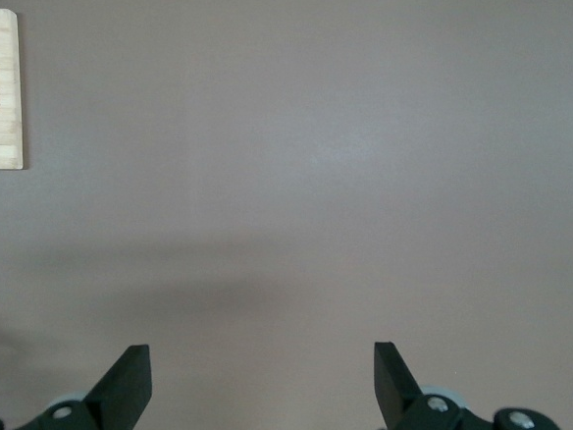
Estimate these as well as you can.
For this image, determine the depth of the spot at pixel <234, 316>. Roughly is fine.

The depth is 61 cm.

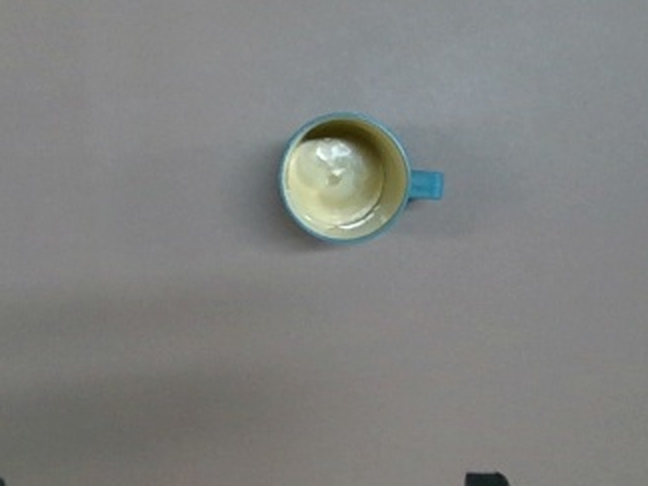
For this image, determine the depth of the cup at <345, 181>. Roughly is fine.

The depth is 57 cm.

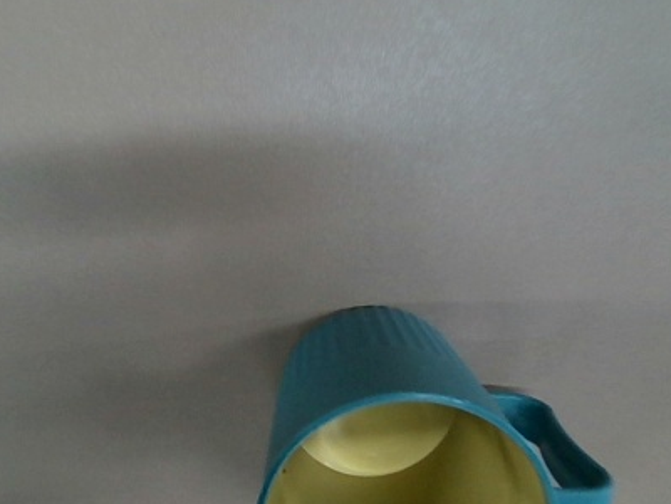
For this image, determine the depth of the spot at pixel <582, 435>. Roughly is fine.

The depth is 26 cm.

